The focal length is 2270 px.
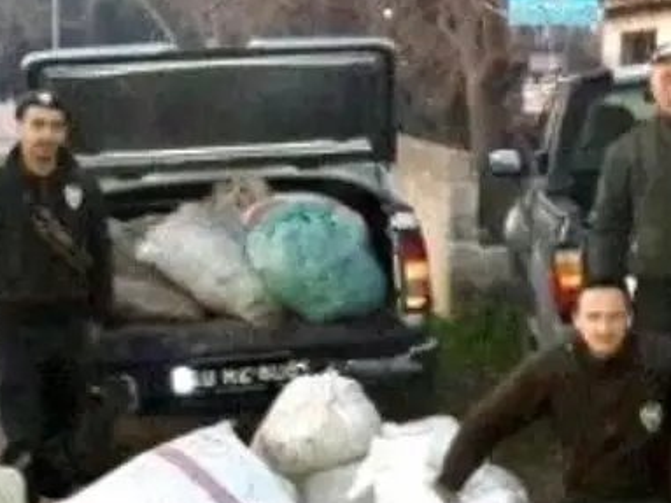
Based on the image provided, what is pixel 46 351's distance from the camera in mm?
7963

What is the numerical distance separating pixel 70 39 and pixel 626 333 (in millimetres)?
68480

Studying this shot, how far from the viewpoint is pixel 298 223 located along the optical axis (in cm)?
885

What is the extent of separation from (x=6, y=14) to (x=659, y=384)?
68037mm

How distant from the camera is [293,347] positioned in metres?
8.67

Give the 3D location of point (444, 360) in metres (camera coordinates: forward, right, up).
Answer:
(11.80, 0.56, -0.56)

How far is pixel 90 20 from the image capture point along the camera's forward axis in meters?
68.1

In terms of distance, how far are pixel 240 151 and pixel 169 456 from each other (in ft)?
9.96

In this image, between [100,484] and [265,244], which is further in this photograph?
[265,244]

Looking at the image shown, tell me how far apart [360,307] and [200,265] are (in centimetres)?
65

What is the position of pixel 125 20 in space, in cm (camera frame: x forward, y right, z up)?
(6893, -619, 685)

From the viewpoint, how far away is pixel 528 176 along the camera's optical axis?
412 inches

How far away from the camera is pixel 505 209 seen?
13.9 m

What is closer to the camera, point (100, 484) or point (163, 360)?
point (100, 484)

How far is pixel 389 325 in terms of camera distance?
878cm

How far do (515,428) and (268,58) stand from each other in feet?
11.5

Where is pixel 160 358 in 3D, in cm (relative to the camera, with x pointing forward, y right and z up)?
(865, -66, -40)

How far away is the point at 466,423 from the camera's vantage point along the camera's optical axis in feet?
22.1

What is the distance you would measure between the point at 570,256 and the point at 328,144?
1510 millimetres

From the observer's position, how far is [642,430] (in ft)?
21.4
